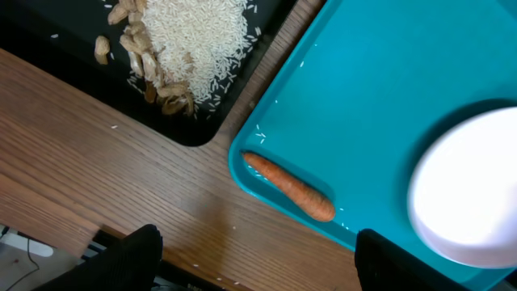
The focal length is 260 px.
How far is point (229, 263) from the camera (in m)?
0.35
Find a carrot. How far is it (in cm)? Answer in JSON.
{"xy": [308, 198], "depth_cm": 28.8}
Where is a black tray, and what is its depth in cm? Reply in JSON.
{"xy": [35, 19], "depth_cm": 23.3}
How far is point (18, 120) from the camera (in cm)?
26.9
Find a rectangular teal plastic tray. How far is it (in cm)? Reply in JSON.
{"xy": [397, 61], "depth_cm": 25.6}
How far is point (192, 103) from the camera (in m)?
0.26
